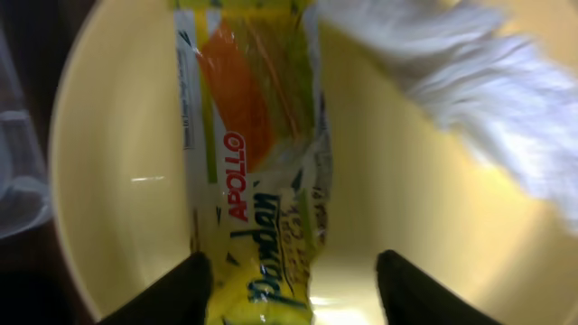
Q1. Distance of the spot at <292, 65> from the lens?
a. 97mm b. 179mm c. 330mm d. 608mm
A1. a.

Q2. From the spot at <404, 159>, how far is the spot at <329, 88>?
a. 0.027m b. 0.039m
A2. b.

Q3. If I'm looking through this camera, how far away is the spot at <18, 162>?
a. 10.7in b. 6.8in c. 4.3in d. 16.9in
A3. c.

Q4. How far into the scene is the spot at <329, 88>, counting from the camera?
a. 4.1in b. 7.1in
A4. a.

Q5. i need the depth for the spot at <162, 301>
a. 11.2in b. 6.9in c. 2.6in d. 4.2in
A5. c.

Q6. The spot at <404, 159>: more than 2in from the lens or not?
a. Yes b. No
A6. a.

